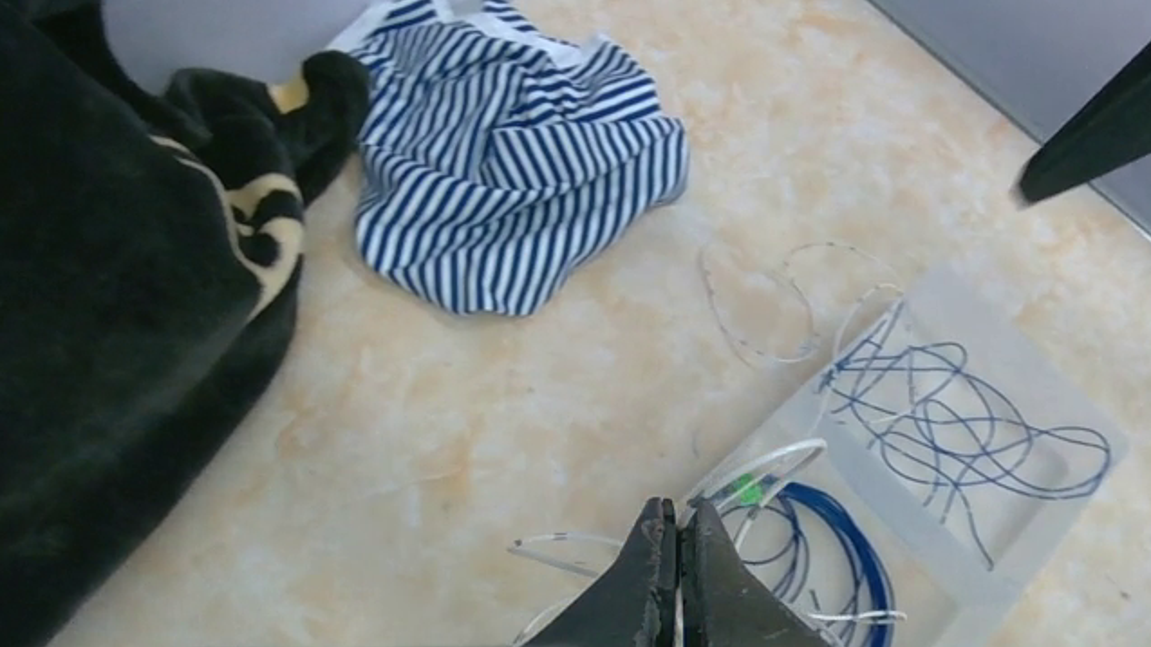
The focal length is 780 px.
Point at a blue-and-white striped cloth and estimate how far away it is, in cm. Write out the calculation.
Location: (499, 145)
Edges: (364, 164), (684, 129)
Apparent span = sqrt((684 - 364)**2 + (164 - 129)**2) = 322 px
True span ~ 20.9 cm
Depth = focal length * true span / apparent span = 780 * 20.9 / 322 = 50.6 cm
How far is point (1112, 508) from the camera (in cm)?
54.3
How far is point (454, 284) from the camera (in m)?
0.472
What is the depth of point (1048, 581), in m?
0.511
